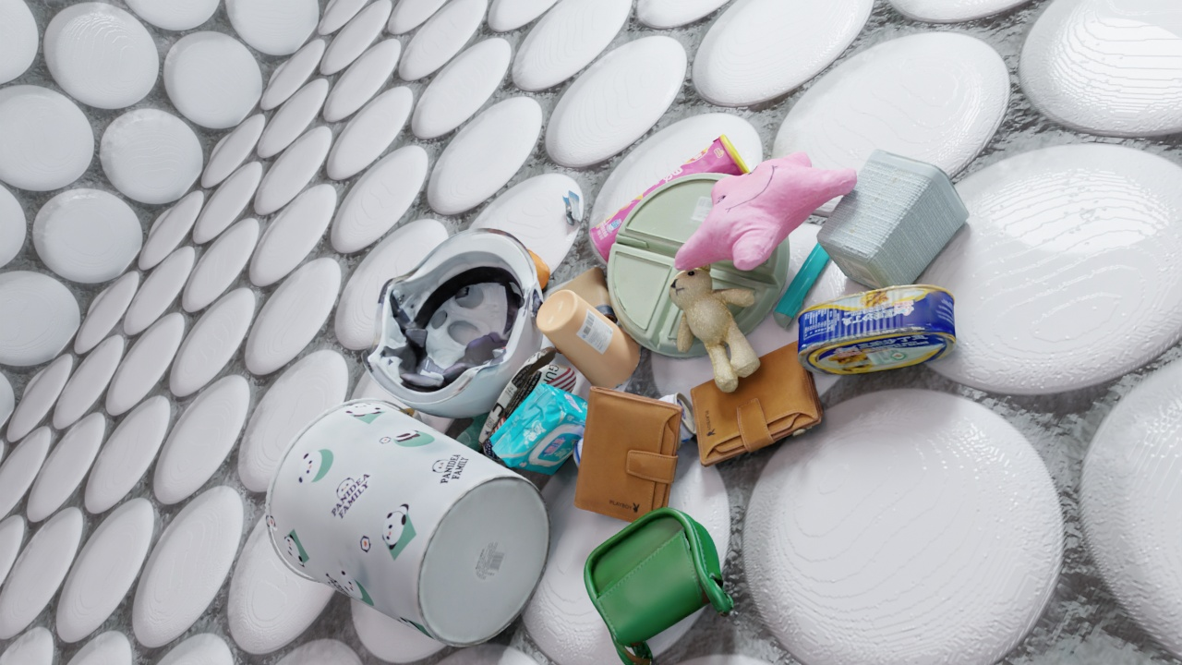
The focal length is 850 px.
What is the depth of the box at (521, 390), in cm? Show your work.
Edge pixels: (479, 443), (571, 367)
Physical span ≈ 14.1 cm
Span in the image = √((571 - 479)² + (443 - 367)²) = 119 px
Depth = focal length · physical span / span in the image = 850 · 14.1 / 119 = 100.7 cm
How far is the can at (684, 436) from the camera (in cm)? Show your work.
Edge pixels: (575, 446), (694, 419)
Physical span ≈ 13.3 cm
Span in the image = √((694 - 575)² + (446 - 419)²) = 122 px
Depth = focal length · physical span / span in the image = 850 · 13.3 / 122 = 92.7 cm
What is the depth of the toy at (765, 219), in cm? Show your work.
Edge pixels: (676, 268), (809, 159)
Physical span ≈ 18.3 cm
Span in the image = √((809 - 676)² + (268 - 159)²) = 172 px
Depth = focal length · physical span / span in the image = 850 · 18.3 / 172 = 90.4 cm
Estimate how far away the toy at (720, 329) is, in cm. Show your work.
Edge pixels: (708, 266), (725, 393)
Physical span ≈ 13.6 cm
Span in the image = √((725 - 708)² + (393 - 266)²) = 128 px
Depth = focal length · physical span / span in the image = 850 · 13.6 / 128 = 90.3 cm
